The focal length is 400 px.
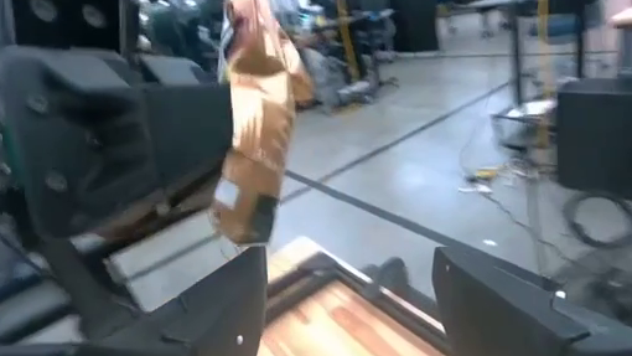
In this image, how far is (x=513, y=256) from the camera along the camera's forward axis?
1893 mm

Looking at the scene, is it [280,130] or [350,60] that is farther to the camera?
[350,60]

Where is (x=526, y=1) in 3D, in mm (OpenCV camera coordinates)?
(1324, -1108, 2553)

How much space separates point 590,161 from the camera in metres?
2.07

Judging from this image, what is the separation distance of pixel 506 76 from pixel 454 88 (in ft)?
1.81

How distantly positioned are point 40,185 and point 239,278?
0.260ft

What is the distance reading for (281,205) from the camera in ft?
9.93

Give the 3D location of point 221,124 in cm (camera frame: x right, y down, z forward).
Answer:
(-2.5, -1.4, 10.8)

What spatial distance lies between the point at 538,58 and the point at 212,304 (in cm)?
375.9

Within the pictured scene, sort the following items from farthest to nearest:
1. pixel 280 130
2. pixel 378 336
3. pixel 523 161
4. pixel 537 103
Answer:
pixel 537 103
pixel 523 161
pixel 378 336
pixel 280 130

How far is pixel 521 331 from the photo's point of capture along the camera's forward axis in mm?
68

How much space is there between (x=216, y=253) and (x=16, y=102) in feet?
8.26

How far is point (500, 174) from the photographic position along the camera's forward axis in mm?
2602

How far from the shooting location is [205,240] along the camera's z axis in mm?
2723

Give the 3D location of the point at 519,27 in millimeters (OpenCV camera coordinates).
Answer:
(1495, -1098, 2967)

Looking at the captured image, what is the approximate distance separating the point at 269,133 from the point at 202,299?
0.04m

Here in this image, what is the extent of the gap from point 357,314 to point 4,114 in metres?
0.61

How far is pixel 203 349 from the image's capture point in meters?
0.06

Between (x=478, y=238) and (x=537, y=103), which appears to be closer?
(x=478, y=238)

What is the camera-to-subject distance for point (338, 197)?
290.3 centimetres

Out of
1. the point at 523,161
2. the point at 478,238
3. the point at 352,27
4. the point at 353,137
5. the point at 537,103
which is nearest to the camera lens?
the point at 478,238

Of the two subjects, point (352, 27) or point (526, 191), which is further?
point (352, 27)

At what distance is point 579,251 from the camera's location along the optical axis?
1.80 m
